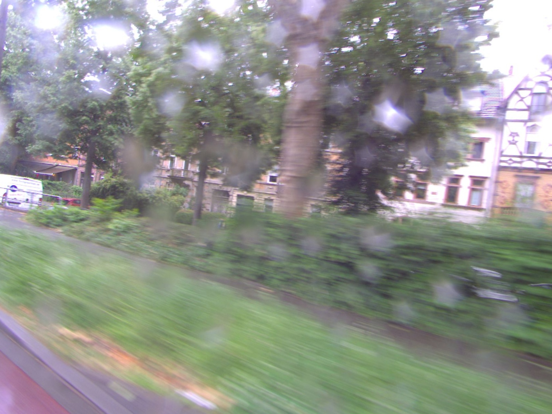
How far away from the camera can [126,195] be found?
33.1 m

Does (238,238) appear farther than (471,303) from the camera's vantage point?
Yes

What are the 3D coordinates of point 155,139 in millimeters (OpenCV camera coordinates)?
(-7548, -4028, 21583)

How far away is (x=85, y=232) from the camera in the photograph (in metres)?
9.78

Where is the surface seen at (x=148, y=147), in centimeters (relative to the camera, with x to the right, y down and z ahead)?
(-747, -334, 2032)

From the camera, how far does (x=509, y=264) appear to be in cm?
457

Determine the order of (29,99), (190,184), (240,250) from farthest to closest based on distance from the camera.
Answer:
(190,184), (29,99), (240,250)

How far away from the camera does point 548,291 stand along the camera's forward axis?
174 inches

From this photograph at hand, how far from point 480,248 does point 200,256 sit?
18.2ft

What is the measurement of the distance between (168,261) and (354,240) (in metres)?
4.15

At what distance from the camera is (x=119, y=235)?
935cm

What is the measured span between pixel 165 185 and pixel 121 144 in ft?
53.5

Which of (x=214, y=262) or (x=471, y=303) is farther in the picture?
(x=214, y=262)

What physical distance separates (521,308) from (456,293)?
1.03 m

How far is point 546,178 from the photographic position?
23933 millimetres

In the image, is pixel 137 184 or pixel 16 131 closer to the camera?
pixel 137 184

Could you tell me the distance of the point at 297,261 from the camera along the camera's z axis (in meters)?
6.13

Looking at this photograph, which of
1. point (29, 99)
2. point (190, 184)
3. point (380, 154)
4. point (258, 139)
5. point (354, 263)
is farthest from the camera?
point (190, 184)

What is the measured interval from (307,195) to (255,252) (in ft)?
4.85

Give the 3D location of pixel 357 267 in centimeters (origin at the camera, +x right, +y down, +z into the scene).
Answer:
(141, 101, 583)

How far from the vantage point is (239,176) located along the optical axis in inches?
971

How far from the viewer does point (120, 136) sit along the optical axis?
974 inches

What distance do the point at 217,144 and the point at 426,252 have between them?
17.0m
